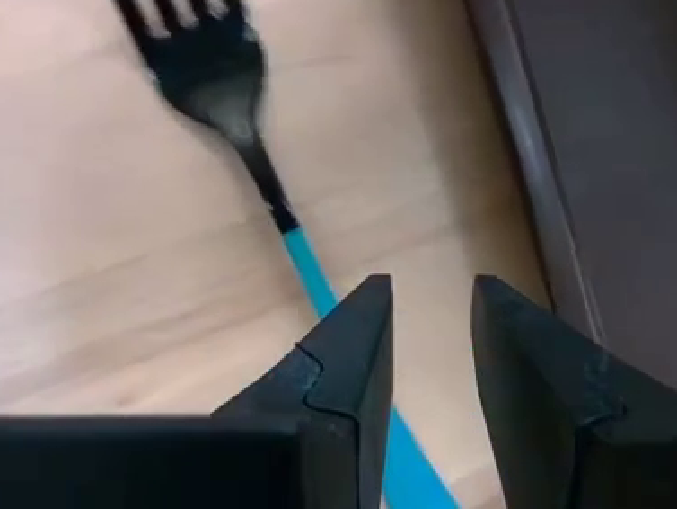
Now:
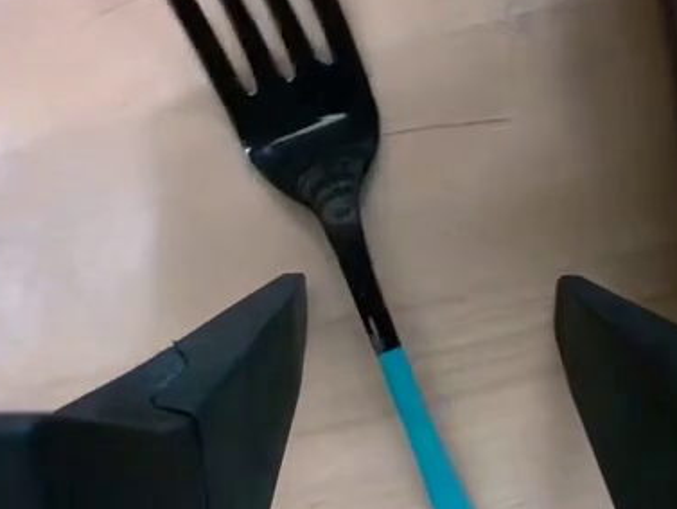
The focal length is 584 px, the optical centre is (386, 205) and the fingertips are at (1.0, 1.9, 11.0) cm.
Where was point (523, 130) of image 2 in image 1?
[366, 63]
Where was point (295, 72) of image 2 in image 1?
[197, 22]
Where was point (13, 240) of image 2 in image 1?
out of view
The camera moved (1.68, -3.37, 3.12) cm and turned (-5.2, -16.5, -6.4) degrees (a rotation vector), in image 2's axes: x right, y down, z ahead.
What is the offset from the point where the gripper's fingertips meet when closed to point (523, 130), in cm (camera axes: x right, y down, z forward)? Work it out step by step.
Same point in image 1: (366, 63)
Lens distortion: small
Without the rotation = (366, 63) rotated by (5.2, 16.5, 6.4) degrees = (560, 7)
Shift in y = 7 − 130 = -123 px
Pixels from centre = 7 − 205 = -198 px
Depth = (focal length × move down − pixels from centre × move ahead) / shift = (584 × (-3.37) − (-198) × 3.12) / (-123) = (-1968.08 − (-617.76)) / (-123) = -1350.32 / (-123) = 11.0 cm
Right of the camera = (x − centre x) × depth / focal length = (523 − 386) × 11.0 / 584 = 2.6 cm
Down from the camera = (y − centre y) × depth / focal length = (130 − 205) × 11.0 / 584 = -1.4 cm
Offset = (right, down, depth) − fingertips = (2.6, -1.4, 11.0) − (1.0, 1.9, 11.0) = (1.6, -3.3, 0.0) cm
Would the fingertips close on that exact spot? no
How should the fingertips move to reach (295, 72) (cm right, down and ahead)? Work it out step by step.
Same point in image 1: (197, 22)
Lens distortion: small
Without the rotation = (197, 22) rotated by (5.2, 16.5, 6.4) degrees = (392, -39)
Shift in y = -39 − 72 = -111 px
Pixels from centre = -39 − 205 = -244 px
Depth = (focal length × move down − pixels from centre × move ahead) / shift = (584 × (-3.37) − (-244) × 3.12) / (-111) = (-1968.08 − (-761.28)) / (-111) = -1206.8 / (-111) = 10.9 cm
Right of the camera = (x − centre x) × depth / focal length = (295 − 386) × 10.9 / 584 = -1.7 cm
Down from the camera = (y − centre y) × depth / focal length = (72 − 205) × 10.9 / 584 = -2.5 cm
Offset = (right, down, depth) − fingertips = (-1.7, -2.5, 10.9) − (1.0, 1.9, 11.0) = (-2.7, -4.4, -0.1) cm
Would the fingertips close on that exact spot? no
